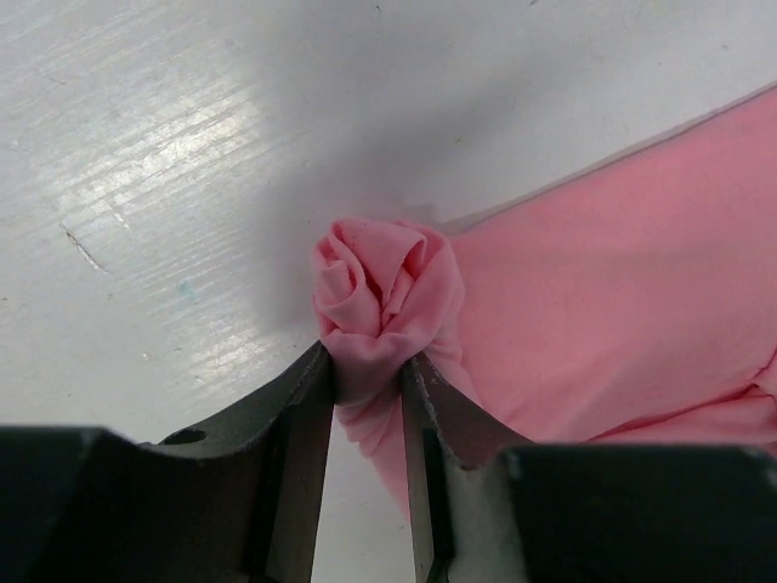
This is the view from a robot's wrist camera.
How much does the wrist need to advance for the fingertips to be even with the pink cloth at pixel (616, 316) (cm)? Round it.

3

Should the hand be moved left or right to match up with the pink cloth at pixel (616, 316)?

right

